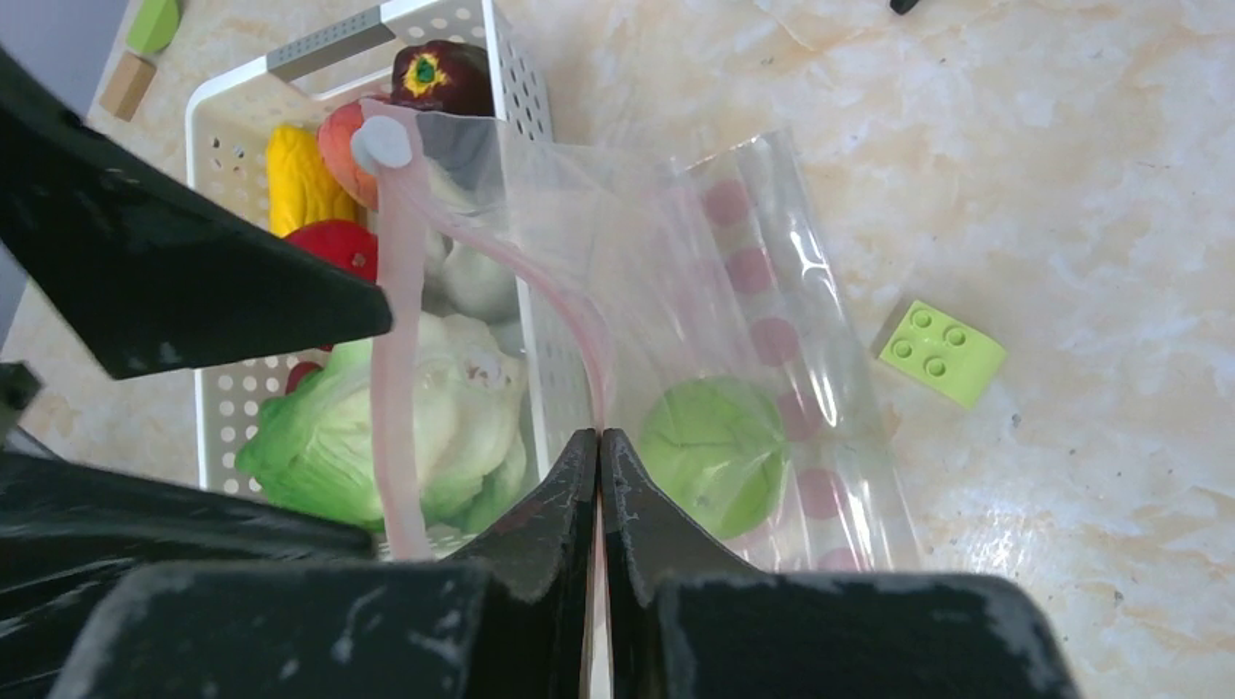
- the green block at pixel x=937, y=348, width
- around 31 millimeters
- From the image, estimate how long the green block at pixel x=937, y=348 really is.
- around 46 millimeters
- distance the cabbage at pixel x=306, y=455 and the green block at pixel x=937, y=348
- around 290 millimeters
